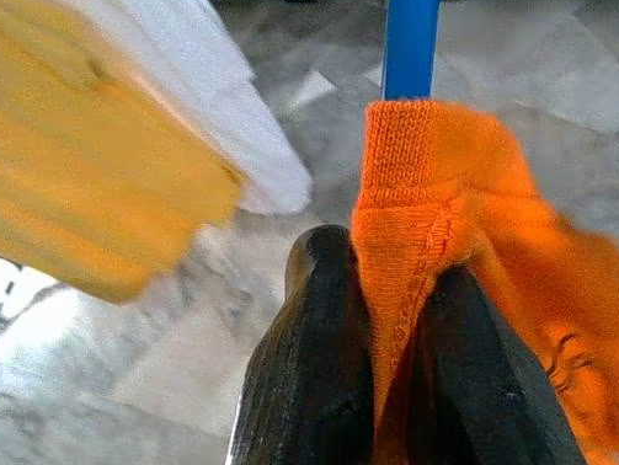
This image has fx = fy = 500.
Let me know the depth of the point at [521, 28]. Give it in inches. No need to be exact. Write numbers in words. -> Thirty-eight inches
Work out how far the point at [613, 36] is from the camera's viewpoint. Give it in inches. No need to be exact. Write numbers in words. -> Thirty-four inches
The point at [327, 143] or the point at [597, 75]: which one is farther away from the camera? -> The point at [327, 143]
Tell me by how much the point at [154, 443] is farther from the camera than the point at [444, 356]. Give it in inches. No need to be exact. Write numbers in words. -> Thirty-eight inches
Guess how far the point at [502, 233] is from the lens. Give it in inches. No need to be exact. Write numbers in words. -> Four inches
